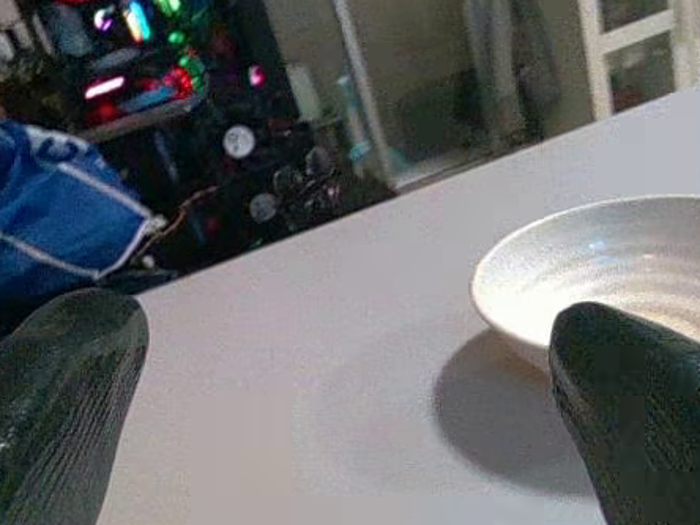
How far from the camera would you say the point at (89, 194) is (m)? Close to 0.815 m.
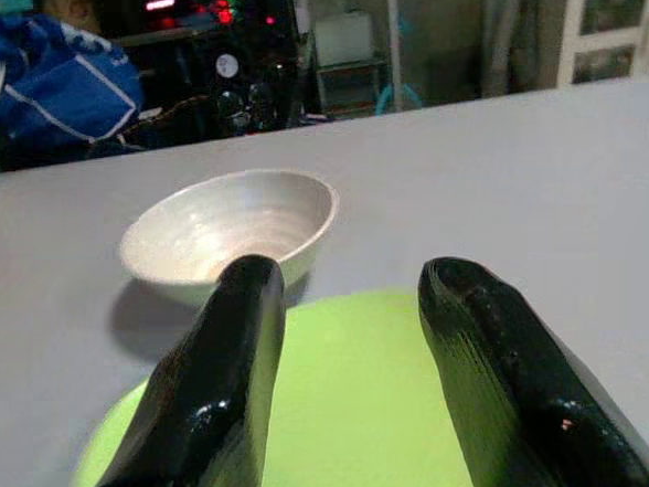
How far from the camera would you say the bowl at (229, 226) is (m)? Close to 0.376 m.
